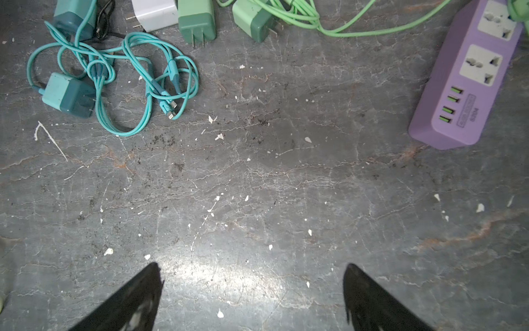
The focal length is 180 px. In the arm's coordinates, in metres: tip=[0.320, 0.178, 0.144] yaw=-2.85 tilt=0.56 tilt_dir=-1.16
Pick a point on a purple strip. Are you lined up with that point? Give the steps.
Purple strip: pixel (469, 80)
Going straight down, the gripper lands at: (260, 219)
Offset right in the image ≈ 0.218 m
Offset up in the image ≈ 0.139 m
Image right, in the arm's axes = (cos(yaw), sin(yaw)) = (cos(-2.85), sin(-2.85)) = (-0.958, -0.287)
Image up, in the arm's axes = (-sin(yaw), cos(yaw)) = (0.287, -0.958)
Move = offset right × image right + offset up × image up = 0.218 × (-0.958, -0.287) + 0.139 × (0.287, -0.958) = (-0.169, -0.196) m
Target = tip + move = (0.320, 0.178) + (-0.169, -0.196) = (0.151, -0.018) m
Distance to move = √((-0.169)² + (-0.196)²) = 0.259 m
Lined up (within 0.02 m)? 0.259 ≥ 0.02, so no
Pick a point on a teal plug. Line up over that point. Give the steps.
Teal plug: pixel (68, 94)
Going straight down, the gripper lands at: (260, 219)
Offset right in the image ≈ -0.232 m
Offset up in the image ≈ 0.144 m
Image right, in the arm's axes = (cos(yaw), sin(yaw)) = (cos(-2.85), sin(-2.85)) = (-0.958, -0.287)
Image up, in the arm's axes = (-sin(yaw), cos(yaw)) = (0.287, -0.958)
Move = offset right × image right + offset up × image up = -0.232 × (-0.958, -0.287) + 0.144 × (0.287, -0.958) = (0.264, -0.071) m
Target = tip + move = (0.320, 0.178) + (0.264, -0.071) = (0.584, 0.107) m
Distance to move = √(0.264² + (-0.071)²) = 0.273 m
Already lined up (within 0.02 m)? 0.273 ≥ 0.02, so no
